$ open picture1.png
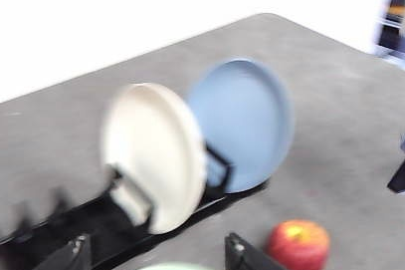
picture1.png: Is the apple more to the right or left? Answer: right
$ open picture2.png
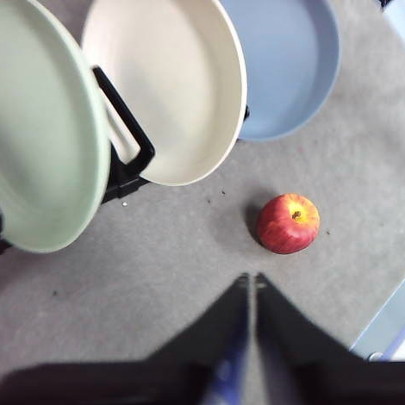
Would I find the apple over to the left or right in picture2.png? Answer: right
